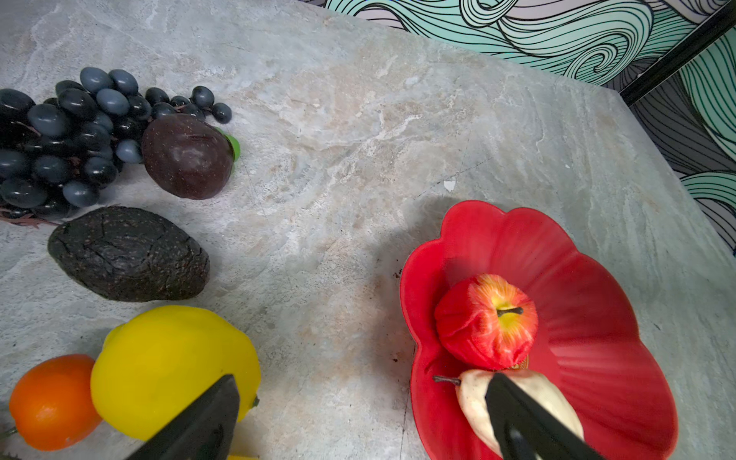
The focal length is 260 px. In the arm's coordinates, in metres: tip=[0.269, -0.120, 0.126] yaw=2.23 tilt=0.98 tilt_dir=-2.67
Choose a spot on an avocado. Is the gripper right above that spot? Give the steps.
Avocado: at (129, 253)
Spot straight below the gripper: (318, 385)
Offset right in the picture ~ -0.122 m
Offset up in the picture ~ 0.065 m
Picture right, in the arm's axes = (cos(yaw), sin(yaw)) = (cos(2.23), sin(2.23)) = (-0.612, 0.790)
Picture up, in the arm's axes = (-sin(yaw), cos(yaw)) = (-0.790, -0.612)
Move = offset right * picture right + offset up * picture up = -0.122 * (-0.612, 0.790) + 0.065 * (-0.790, -0.612) = (0.023, -0.136) m
New position = tip + move = (0.269, -0.120) + (0.023, -0.136) = (0.292, -0.256) m
Length of the move = sqrt(0.023**2 + (-0.136)**2) = 0.138 m
Lined up (within 0.02 m)? 0.138 >= 0.02, so no
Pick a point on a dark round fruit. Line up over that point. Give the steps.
Dark round fruit: at (187, 157)
Spot straight below the gripper: (318, 385)
Offset right in the picture ~ -0.111 m
Offset up in the picture ~ 0.137 m
Picture right, in the arm's axes = (cos(yaw), sin(yaw)) = (cos(2.23), sin(2.23)) = (-0.612, 0.790)
Picture up, in the arm's axes = (-sin(yaw), cos(yaw)) = (-0.790, -0.612)
Move = offset right * picture right + offset up * picture up = -0.111 * (-0.612, 0.790) + 0.137 * (-0.790, -0.612) = (-0.040, -0.172) m
New position = tip + move = (0.269, -0.120) + (-0.040, -0.172) = (0.229, -0.292) m
Length of the move = sqrt((-0.040)**2 + (-0.172)**2) = 0.177 m
Lined up before moving (within 0.02 m)? 0.177 >= 0.02, so no
